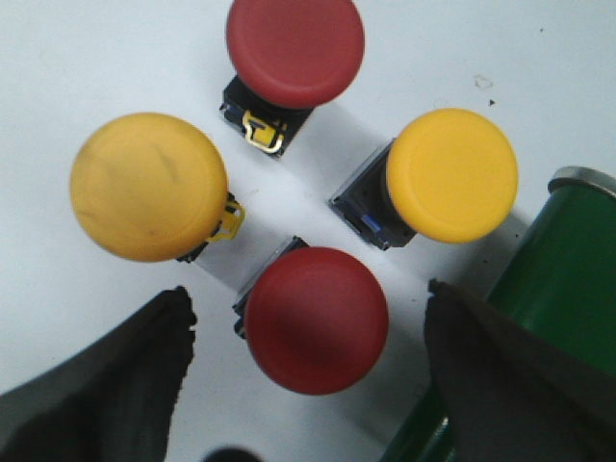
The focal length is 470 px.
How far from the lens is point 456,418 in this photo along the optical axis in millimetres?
101

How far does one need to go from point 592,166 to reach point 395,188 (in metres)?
0.145

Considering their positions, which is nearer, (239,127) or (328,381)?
(328,381)

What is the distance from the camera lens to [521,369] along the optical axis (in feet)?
0.257

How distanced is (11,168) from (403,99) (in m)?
0.163

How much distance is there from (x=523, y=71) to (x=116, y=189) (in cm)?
19.0

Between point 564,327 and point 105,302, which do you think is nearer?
point 564,327

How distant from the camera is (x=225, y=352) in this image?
192mm

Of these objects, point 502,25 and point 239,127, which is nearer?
point 239,127

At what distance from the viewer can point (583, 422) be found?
0.063 meters

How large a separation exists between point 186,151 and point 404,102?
0.402ft

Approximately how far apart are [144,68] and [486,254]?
167 mm

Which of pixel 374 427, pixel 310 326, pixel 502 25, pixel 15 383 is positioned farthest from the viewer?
pixel 502 25

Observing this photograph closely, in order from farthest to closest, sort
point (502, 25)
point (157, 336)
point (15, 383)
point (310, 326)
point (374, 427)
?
point (502, 25)
point (374, 427)
point (15, 383)
point (310, 326)
point (157, 336)

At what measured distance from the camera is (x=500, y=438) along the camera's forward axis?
0.272 ft

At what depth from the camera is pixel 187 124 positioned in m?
0.123

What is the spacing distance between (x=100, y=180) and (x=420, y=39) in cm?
15.8

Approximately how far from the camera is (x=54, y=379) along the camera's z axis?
7.5cm

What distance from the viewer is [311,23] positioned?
0.421 ft

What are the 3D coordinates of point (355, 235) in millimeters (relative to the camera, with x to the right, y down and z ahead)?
(20, 11, 204)

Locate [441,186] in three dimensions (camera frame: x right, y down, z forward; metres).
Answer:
(0.037, -0.006, 0.131)

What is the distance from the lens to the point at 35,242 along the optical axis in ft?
0.599

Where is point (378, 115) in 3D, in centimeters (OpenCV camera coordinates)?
(3.1, -4.2, 20.9)
